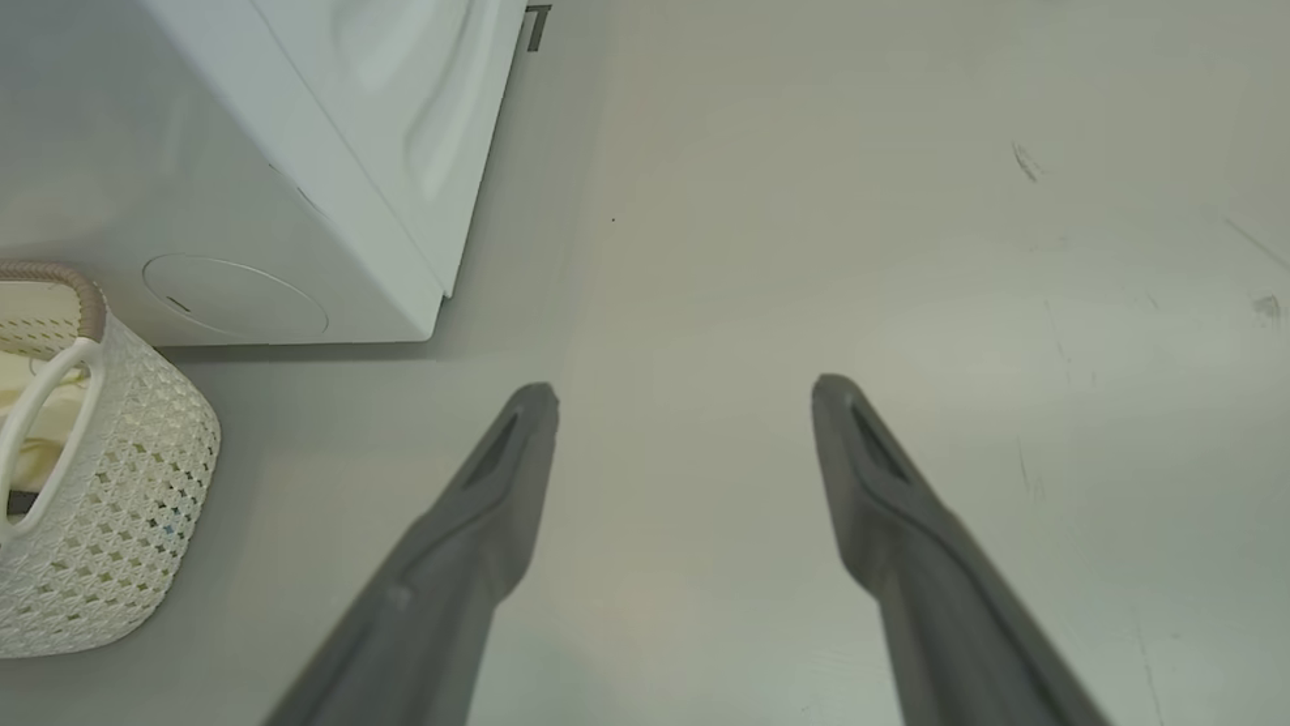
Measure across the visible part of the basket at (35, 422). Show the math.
Actual size ~ 22.8 cm
Endpoints: (35, 263), (35, 654)
Size in the image = 654 - 263 = 391 px
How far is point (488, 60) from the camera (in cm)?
57.1
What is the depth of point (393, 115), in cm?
41.7
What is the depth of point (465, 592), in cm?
7.1
